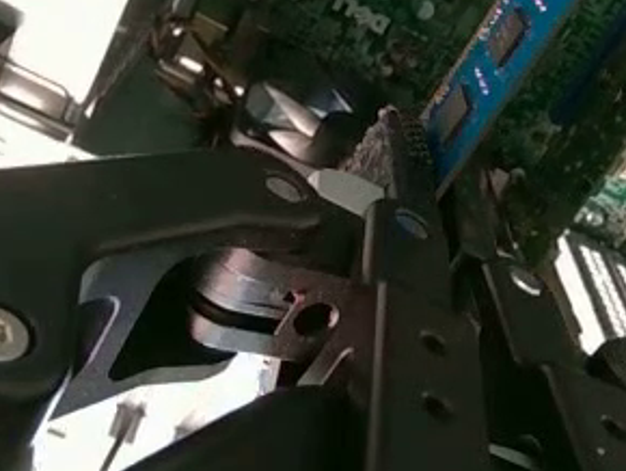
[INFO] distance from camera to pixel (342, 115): 290 mm
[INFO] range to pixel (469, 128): 153 mm
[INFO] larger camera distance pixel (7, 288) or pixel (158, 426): pixel (158, 426)
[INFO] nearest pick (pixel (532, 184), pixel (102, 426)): pixel (532, 184)
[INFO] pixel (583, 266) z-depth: 376 mm
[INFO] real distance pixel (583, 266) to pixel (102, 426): 284 mm
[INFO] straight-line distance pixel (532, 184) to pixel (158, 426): 260 mm
